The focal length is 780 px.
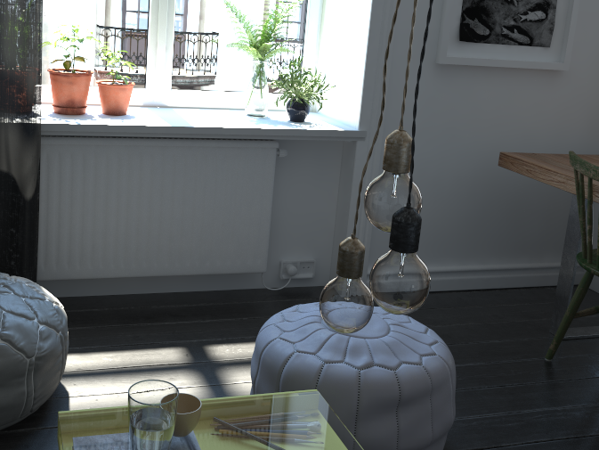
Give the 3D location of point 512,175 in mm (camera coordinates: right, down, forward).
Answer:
(1009, -241, 3795)

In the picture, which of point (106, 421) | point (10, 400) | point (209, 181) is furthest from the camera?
point (106, 421)

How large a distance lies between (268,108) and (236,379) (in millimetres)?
1488

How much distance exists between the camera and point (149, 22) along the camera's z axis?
11.3 ft

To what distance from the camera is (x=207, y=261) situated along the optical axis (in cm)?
339

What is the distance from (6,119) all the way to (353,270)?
6.90 ft

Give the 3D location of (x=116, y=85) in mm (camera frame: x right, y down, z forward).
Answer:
(-755, -571, 3156)

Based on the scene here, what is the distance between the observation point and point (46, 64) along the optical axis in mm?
3341

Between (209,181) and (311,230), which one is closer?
(209,181)

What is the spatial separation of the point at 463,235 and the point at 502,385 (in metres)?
1.01

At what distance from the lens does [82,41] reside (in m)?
3.17

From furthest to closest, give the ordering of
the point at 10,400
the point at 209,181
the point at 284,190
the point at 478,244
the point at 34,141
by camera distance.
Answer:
the point at 478,244
the point at 284,190
the point at 209,181
the point at 34,141
the point at 10,400

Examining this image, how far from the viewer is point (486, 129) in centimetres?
367

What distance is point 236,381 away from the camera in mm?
2744

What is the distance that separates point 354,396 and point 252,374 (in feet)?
1.18

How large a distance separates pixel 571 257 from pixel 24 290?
2170 millimetres

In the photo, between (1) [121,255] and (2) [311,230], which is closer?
(1) [121,255]

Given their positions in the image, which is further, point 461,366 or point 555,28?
point 555,28

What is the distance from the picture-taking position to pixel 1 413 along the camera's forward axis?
7.24ft

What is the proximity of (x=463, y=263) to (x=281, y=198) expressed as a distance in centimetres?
97

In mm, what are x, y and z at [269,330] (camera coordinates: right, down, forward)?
(-91, 308, 2343)

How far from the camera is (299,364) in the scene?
2.16 m

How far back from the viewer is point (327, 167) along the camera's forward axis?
140 inches
